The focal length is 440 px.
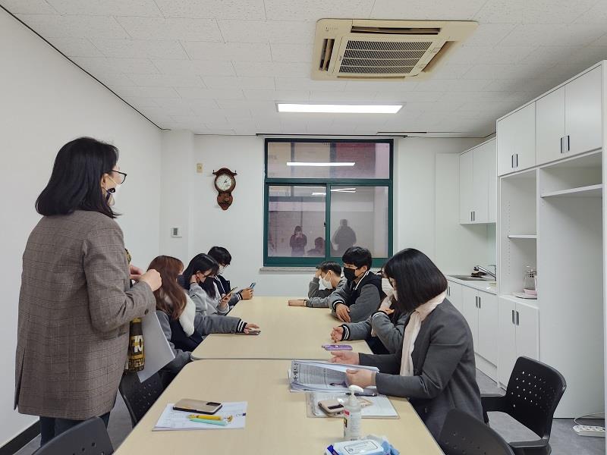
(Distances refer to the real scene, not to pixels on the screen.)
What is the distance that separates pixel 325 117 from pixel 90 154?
3.57 metres

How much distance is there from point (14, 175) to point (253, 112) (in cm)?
253

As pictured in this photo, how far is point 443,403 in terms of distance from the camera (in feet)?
5.66

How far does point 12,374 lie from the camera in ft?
8.84

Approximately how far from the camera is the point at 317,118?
16.2 feet

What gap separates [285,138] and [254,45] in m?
2.90

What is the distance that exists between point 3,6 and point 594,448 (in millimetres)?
4500

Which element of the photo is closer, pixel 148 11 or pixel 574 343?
pixel 148 11

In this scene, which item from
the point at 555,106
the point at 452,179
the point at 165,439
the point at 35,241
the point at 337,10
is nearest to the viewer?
the point at 165,439

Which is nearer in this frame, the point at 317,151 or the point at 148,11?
the point at 148,11

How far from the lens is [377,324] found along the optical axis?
2391 mm

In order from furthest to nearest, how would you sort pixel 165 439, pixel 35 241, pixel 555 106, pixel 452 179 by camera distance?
1. pixel 452 179
2. pixel 555 106
3. pixel 35 241
4. pixel 165 439

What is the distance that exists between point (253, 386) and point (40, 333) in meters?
0.82

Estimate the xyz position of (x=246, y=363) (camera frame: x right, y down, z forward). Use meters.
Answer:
(-0.28, 0.67, 2.15)

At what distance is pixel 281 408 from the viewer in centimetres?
158

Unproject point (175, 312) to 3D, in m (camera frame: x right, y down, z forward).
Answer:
(-0.74, 0.49, 2.52)

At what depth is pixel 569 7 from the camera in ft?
8.26

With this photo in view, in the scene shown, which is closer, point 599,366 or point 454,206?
point 599,366

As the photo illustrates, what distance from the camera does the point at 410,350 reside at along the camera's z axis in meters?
1.92

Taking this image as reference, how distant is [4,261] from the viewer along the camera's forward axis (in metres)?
2.63

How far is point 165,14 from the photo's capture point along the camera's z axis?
2594mm

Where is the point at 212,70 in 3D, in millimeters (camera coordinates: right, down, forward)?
(-719, -1242, 3467)

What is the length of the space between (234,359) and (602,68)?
2.78m
